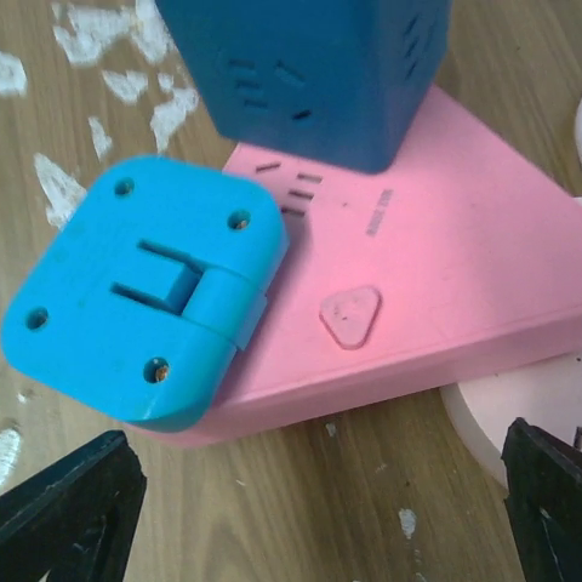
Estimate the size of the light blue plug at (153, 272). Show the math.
Physical size ≈ 6.4 cm
Edges: (88, 404), (206, 168)
Apparent size = √((206 − 88)² + (404 − 168)²) = 264 px
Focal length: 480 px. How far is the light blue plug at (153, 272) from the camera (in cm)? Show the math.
Depth = focal length × physical size / apparent size = 480 × 6.4 / 264 = 11.6 cm
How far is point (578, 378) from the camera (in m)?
0.133
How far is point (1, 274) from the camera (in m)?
0.167
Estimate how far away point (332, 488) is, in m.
0.156
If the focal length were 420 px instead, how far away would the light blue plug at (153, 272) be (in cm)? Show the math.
Depth = focal length × physical size / apparent size = 420 × 6.4 / 264 = 10.2 cm
